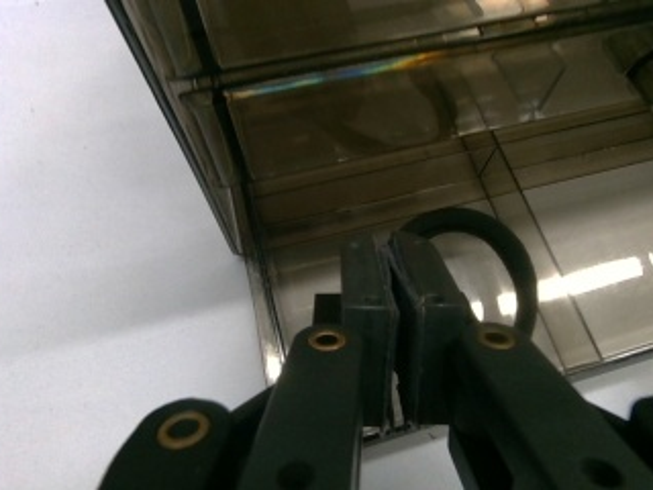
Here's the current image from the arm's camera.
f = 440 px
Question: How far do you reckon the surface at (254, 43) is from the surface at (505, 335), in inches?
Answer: About 2.4 inches, straight-line.

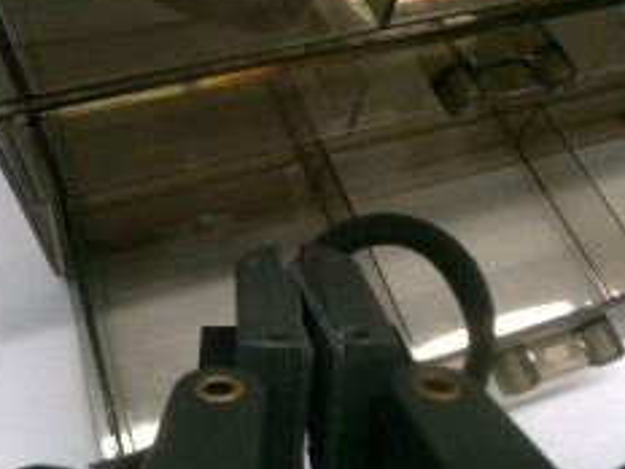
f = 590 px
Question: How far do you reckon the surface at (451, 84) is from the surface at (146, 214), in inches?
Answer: About 3.5 inches, straight-line.

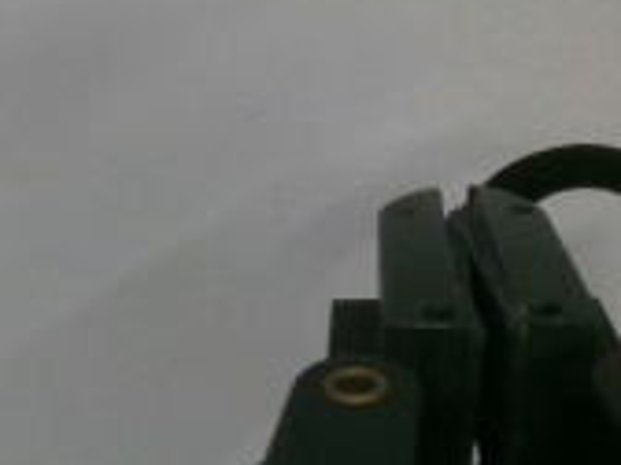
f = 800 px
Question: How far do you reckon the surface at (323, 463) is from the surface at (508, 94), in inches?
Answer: About 4.6 inches, straight-line.

